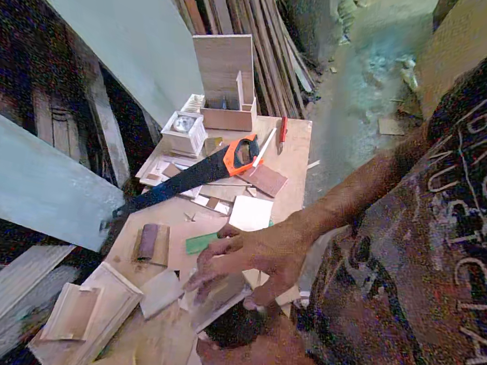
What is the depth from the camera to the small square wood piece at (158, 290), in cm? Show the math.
Edges: (139, 305), (179, 279)
True size parallel to the image plane: about 12.3 cm
Size in pixels = sqrt((179 - 139)^2 + (305 - 279)^2) = 48 px
Focal length: about 230 px
Depth = focal length * true size / size in pixels = 230 * 12.3 / 48 = 58.9 cm
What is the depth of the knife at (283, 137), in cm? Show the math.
Edges: (285, 115), (280, 154)
True size parallel to the image plane: about 14.2 cm
Size in pixels = sqrt((285 - 280)^2 + (154 - 115)^2) = 39 px
Depth = focal length * true size / size in pixels = 230 * 14.2 / 39 = 83.7 cm
